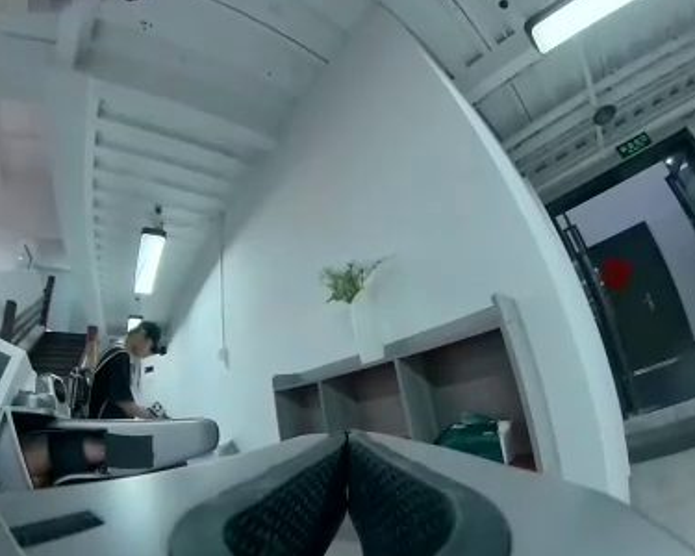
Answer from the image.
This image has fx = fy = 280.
Question: Report the depth value at the surface at [208, 390].
Answer: About 81.4 in

Question: i need the depth for the surface at [386, 151]
Answer: About 36.7 in

Question: How long would a straight line from the surface at [208, 390] to the surface at [299, 319] be?
Answer: About 58.9 in

Question: Estimate depth: the surface at [299, 319].
Answer: About 46.3 in

Question: Check: the surface at [484, 306] nearer than 50 in to camera? Yes or no?
Answer: Yes

